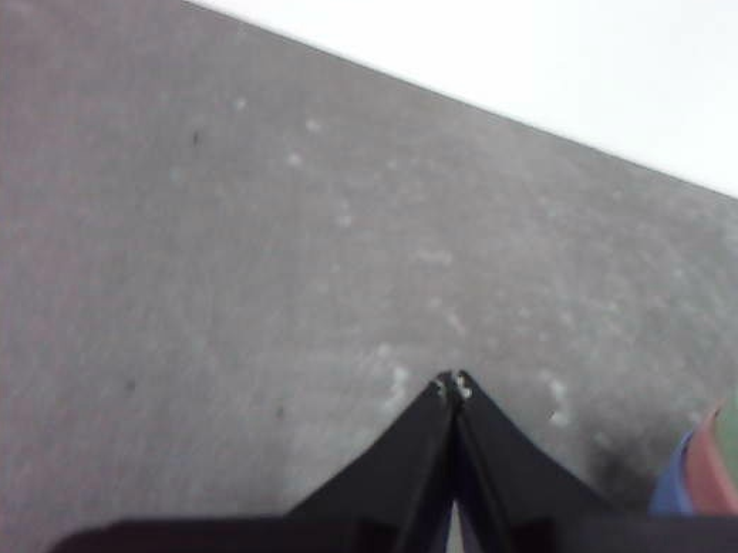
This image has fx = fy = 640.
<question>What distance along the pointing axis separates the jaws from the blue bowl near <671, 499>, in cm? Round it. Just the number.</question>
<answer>16</answer>
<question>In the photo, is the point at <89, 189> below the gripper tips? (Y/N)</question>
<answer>N</answer>
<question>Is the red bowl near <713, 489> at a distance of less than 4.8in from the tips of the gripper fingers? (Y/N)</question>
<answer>N</answer>
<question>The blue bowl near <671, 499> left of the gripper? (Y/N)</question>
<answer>N</answer>
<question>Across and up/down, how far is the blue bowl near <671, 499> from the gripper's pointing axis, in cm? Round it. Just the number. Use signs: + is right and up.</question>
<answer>11, -16</answer>
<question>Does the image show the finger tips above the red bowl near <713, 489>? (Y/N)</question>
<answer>Y</answer>
